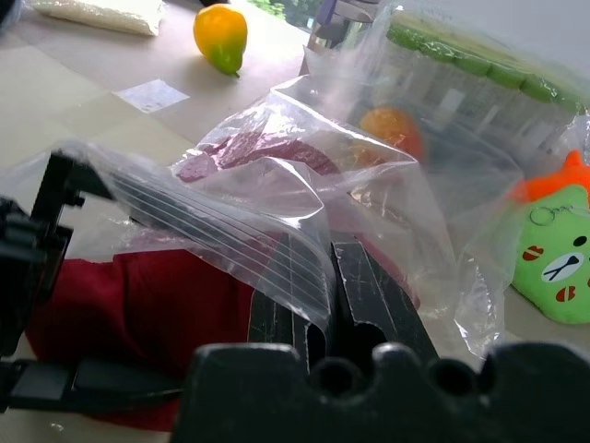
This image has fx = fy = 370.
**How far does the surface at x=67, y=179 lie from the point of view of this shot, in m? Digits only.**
0.128

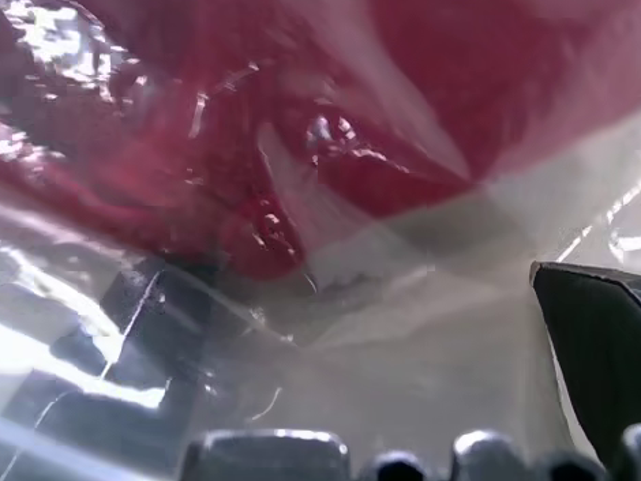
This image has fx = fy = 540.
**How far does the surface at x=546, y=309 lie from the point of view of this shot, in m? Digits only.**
0.094

